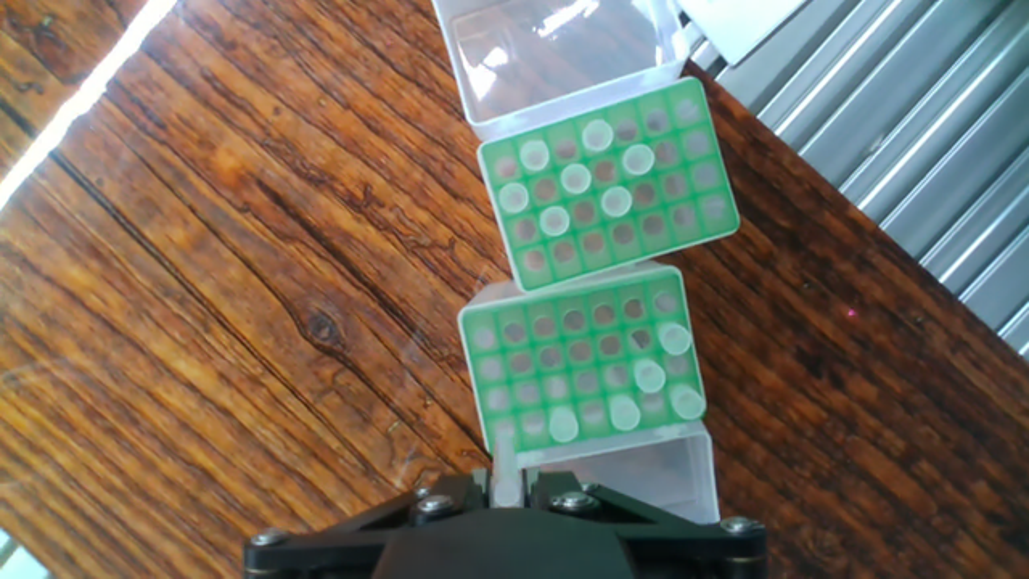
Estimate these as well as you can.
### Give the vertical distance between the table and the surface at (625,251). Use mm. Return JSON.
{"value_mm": 137}

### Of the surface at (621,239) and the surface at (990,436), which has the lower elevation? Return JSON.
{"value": "surface at (990,436)"}

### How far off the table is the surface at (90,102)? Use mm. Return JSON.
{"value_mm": 0}

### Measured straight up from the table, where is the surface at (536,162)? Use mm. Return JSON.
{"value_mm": 140}

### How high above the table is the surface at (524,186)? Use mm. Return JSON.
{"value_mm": 137}

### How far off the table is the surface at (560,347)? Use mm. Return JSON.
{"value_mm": 131}

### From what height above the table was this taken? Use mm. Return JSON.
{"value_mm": 527}

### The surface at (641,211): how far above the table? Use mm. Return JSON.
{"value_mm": 136}

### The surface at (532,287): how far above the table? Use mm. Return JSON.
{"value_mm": 133}

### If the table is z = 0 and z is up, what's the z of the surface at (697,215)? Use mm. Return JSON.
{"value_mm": 134}

